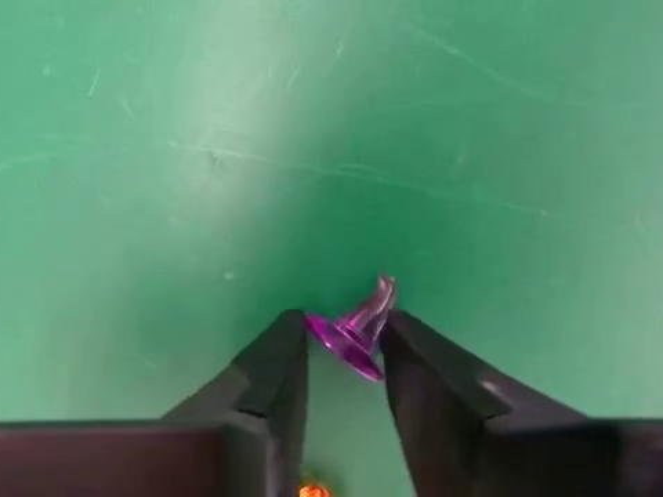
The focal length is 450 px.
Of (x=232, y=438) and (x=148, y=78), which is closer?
(x=232, y=438)

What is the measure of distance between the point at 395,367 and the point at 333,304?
0.026m

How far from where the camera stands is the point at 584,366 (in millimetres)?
123

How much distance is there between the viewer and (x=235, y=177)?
10.8 cm

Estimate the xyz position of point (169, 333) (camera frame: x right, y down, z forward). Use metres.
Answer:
(-0.041, 0.022, 0.111)

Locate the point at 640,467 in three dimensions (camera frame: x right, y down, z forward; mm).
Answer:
(25, 18, 37)

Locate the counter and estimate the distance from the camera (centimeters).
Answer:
(66, 166), 10.3 centimeters

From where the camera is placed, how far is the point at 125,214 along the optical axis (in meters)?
0.106

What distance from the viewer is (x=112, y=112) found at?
10.3 cm

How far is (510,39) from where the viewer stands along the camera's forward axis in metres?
0.109

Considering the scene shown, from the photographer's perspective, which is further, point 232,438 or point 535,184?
point 535,184

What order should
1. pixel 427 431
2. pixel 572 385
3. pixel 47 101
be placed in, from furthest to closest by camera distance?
pixel 572 385
pixel 47 101
pixel 427 431

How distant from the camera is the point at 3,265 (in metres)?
0.105

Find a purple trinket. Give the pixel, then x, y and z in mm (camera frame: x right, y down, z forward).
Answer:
(358,332), at (6, 20, 110)

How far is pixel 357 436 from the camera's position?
119 mm

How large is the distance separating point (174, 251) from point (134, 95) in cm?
3.8

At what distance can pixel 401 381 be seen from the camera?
3.56 inches

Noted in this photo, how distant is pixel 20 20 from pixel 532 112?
123mm

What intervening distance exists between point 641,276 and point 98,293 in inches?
5.49
